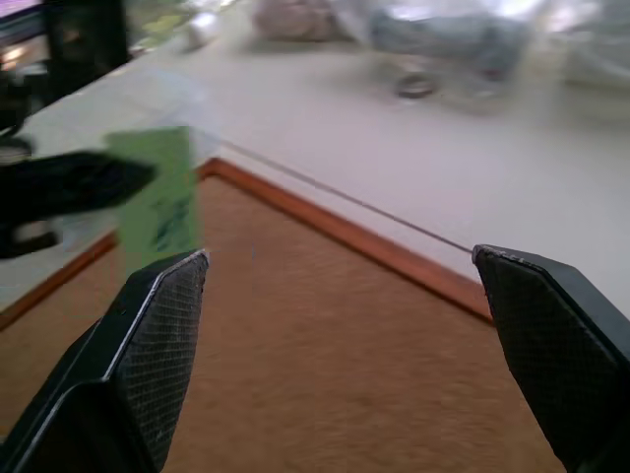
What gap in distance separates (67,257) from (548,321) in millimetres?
367

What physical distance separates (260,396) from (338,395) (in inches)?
1.68

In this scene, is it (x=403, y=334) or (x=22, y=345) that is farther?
(x=22, y=345)

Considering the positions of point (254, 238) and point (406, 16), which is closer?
point (254, 238)

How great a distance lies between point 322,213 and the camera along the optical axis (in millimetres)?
294

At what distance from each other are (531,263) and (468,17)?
0.316m

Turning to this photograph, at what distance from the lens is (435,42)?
341 mm

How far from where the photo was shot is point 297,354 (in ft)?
0.724

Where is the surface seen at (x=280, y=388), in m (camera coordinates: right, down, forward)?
(-0.016, 0.083, 0.209)

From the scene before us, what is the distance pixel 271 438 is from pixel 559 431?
0.510 feet

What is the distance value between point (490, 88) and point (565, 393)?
0.346 metres

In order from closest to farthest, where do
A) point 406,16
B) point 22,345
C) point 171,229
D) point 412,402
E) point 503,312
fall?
point 503,312
point 412,402
point 171,229
point 22,345
point 406,16

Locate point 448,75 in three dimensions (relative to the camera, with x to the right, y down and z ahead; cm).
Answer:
(12.8, -14.9, 35.5)

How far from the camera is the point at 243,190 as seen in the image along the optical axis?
0.339 metres

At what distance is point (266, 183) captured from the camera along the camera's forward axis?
336 mm

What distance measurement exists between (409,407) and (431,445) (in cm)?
1.9

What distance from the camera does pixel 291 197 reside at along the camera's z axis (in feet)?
1.034

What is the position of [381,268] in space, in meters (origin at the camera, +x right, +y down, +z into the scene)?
(0.045, 0.020, 0.246)

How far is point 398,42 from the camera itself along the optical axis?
36.0 centimetres

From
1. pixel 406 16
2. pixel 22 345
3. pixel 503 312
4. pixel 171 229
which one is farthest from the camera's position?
pixel 406 16

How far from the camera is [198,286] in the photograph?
0.094m

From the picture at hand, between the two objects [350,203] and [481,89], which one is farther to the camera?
[481,89]

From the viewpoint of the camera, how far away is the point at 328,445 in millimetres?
184
